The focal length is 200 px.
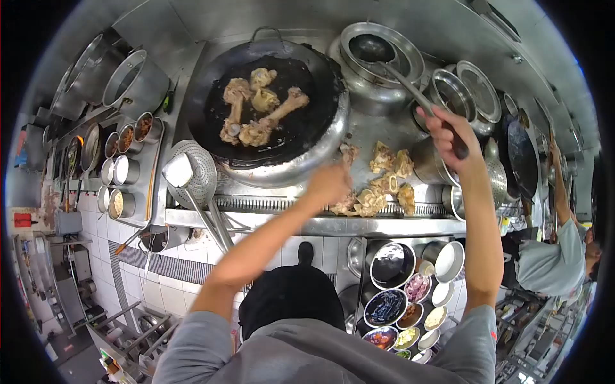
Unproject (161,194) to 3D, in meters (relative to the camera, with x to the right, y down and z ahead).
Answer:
(-0.547, -0.024, 0.595)

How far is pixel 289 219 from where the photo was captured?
0.383 m

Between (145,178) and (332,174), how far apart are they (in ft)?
2.356

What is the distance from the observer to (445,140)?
247mm

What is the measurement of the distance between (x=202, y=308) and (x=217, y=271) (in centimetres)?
7.6

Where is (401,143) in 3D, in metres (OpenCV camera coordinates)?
(0.373, -0.223, 0.686)

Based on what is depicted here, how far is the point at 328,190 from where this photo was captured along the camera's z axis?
39.9 centimetres

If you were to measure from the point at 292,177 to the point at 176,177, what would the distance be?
43.0 cm

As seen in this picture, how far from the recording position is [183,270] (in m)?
1.587

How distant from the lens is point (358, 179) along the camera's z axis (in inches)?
27.04

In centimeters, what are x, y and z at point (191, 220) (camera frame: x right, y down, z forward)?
(-40.5, 6.9, 60.8)

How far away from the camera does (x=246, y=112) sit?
1.764 ft

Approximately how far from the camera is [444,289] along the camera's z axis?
0.568 m

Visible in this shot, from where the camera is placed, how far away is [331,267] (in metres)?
1.374

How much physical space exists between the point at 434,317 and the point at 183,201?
3.595 ft

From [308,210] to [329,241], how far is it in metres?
1.094

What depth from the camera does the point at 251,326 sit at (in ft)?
1.698
